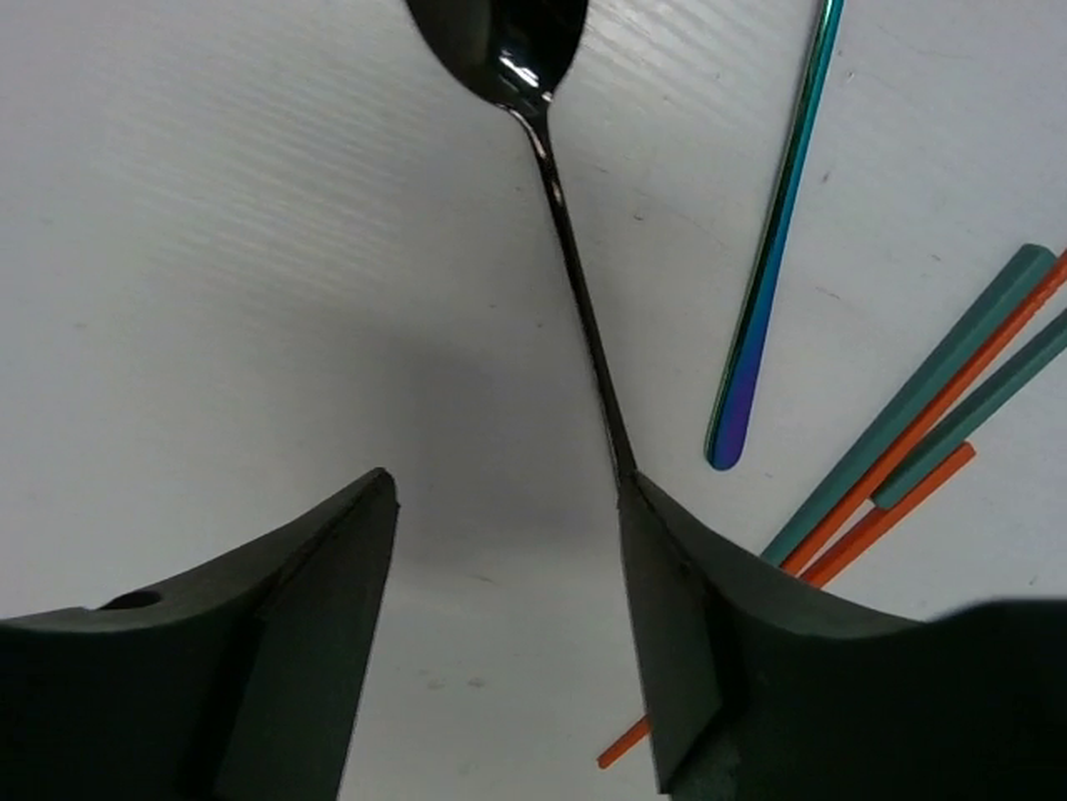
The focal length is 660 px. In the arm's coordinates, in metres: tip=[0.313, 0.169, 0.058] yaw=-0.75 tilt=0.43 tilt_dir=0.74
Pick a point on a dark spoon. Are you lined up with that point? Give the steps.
Dark spoon: pixel (567, 234)
Going straight down, the gripper lands at: (506, 395)
Gap right in the image: about 0.017 m
Gap up in the image: about 0.047 m
Image right, in the arm's axes = (cos(yaw), sin(yaw)) = (cos(-0.75), sin(-0.75)) = (0.732, -0.682)
Image up, in the arm's axes = (-sin(yaw), cos(yaw)) = (0.682, 0.732)
Move = gap right * image right + gap up * image up = 0.017 * (0.732, -0.682) + 0.047 * (0.682, 0.732) = (0.044, 0.023) m
Target = tip + move = (0.313, 0.169) + (0.044, 0.023) = (0.357, 0.192) m
Length of the move = sqrt(0.044^2 + 0.023^2) = 0.050 m
Lined up (within 0.02 m)? 0.050 >= 0.02, so no
